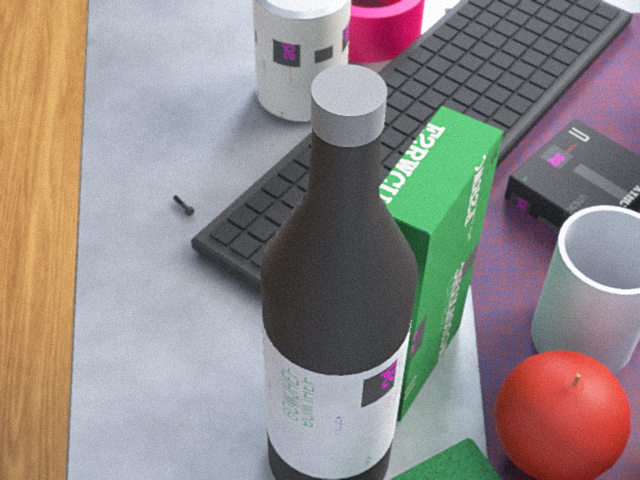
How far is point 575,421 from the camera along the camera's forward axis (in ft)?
1.870

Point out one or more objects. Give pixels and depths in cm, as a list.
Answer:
- bottle [337, 297]: 45.7 cm

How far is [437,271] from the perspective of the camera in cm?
55.3

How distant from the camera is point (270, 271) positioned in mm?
476

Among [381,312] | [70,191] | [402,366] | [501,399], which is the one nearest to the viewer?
[381,312]

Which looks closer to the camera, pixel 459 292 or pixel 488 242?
pixel 459 292

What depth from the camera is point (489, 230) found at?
749mm

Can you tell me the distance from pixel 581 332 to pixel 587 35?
13.24 inches

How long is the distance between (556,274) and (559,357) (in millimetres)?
56

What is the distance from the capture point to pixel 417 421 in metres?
0.648

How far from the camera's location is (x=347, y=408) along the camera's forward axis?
0.518m

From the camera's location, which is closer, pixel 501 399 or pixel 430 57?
pixel 501 399

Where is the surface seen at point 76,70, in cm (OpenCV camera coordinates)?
(-44.0, -30.6, 183.5)

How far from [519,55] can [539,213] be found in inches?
6.61

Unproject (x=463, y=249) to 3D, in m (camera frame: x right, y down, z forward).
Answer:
(0.084, 0.006, 0.591)

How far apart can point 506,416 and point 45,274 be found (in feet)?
3.562

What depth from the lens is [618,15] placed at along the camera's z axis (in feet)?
2.922

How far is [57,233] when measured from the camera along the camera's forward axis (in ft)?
5.223
